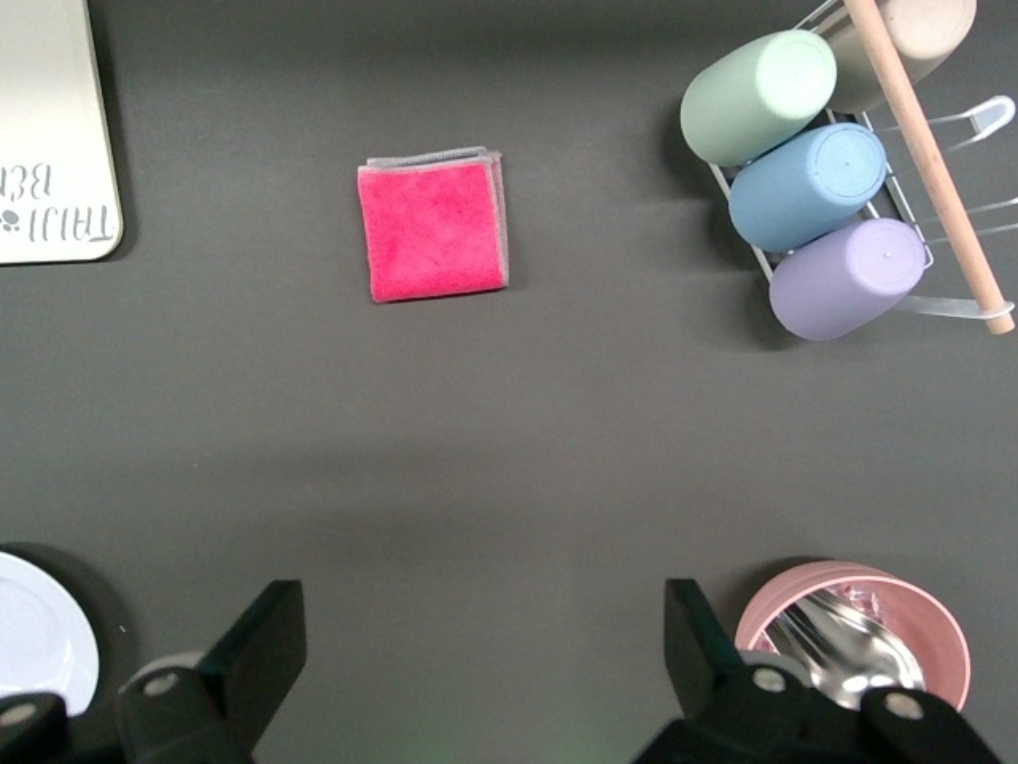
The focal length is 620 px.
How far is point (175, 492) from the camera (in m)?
0.602
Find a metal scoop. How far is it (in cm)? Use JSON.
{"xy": [835, 639], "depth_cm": 56.7}
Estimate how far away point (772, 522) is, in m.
0.591
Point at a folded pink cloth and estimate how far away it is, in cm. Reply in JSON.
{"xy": [433, 228], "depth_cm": 53.4}
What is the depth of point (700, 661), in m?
0.117
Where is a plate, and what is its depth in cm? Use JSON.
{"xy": [40, 629], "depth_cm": 62.3}
